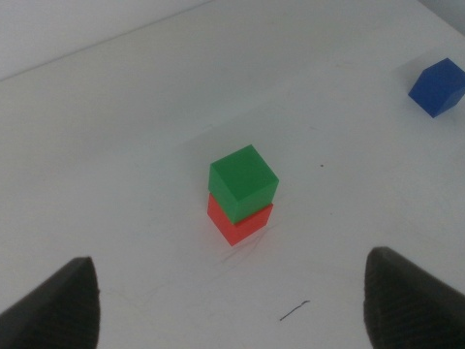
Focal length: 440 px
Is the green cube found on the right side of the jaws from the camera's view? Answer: Yes.
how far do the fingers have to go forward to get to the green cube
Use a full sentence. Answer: The fingertips would draw level with the green cube after a forward move of 0.285 m.
